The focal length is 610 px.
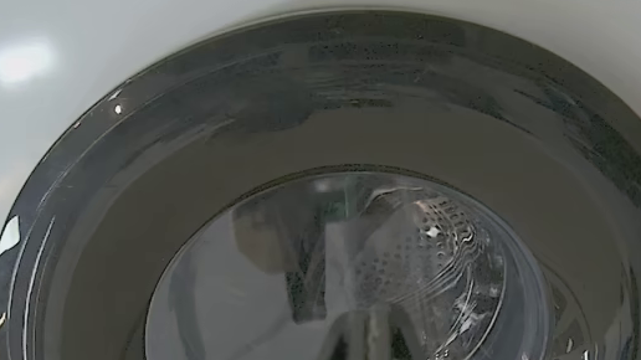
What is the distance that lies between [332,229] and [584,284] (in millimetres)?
183

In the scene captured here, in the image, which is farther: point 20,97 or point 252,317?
point 252,317

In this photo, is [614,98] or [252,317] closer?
[614,98]

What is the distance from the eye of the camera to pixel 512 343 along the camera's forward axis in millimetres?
458

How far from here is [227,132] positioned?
34.2 centimetres

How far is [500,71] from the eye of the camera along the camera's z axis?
1.071ft

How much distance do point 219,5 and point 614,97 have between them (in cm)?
22.8

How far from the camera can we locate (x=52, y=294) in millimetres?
383

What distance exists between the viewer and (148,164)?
34.8cm

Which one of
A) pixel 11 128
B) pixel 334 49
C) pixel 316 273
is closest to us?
pixel 334 49

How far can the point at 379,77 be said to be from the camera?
1.077 feet

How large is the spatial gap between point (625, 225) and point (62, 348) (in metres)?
0.37

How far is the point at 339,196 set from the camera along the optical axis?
17.31 inches

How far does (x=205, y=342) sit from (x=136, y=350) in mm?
58

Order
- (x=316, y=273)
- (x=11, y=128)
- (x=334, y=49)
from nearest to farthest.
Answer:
1. (x=334, y=49)
2. (x=11, y=128)
3. (x=316, y=273)

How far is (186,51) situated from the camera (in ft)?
1.05

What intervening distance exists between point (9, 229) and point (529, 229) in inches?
12.41

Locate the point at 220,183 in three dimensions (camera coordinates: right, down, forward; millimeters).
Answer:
(-58, 2, 361)

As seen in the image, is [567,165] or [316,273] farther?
[316,273]

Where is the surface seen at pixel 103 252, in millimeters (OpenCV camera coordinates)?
(-131, 45, 377)

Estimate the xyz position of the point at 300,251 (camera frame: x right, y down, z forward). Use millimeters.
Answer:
(-15, 54, 456)

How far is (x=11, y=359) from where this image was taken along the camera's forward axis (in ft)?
1.32
